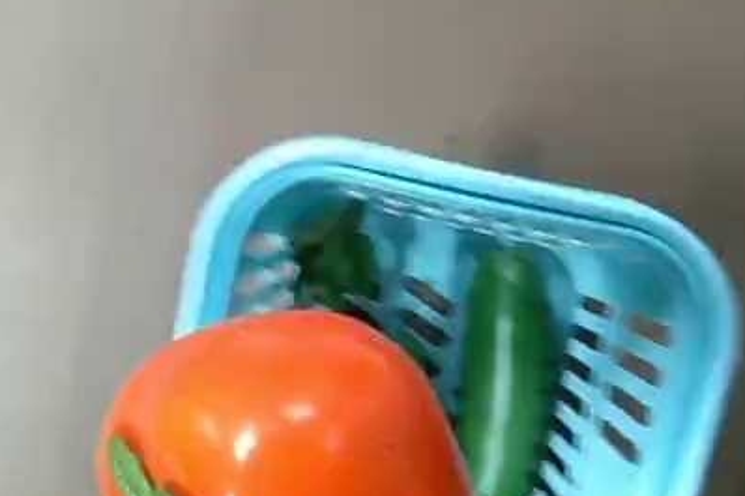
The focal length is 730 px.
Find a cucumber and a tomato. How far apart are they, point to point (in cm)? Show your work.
Cucumber: at (510, 326), depth ≈ 37.7 cm
Tomato: at (292, 429), depth ≈ 12.6 cm
Gap in the image plane ≈ 9.1 cm
Depth gap = 37.7 - 12.6 = 25.1 cm
Distance = sqrt(gap in the image plane^2 + depth gap^2) = sqrt(9.1^2 + 25.1^2) = 26.7 cm
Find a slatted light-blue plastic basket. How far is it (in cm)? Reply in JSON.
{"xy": [642, 300], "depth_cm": 31.2}
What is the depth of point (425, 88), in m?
0.400
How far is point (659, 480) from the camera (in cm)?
27.8
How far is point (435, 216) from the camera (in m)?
0.377
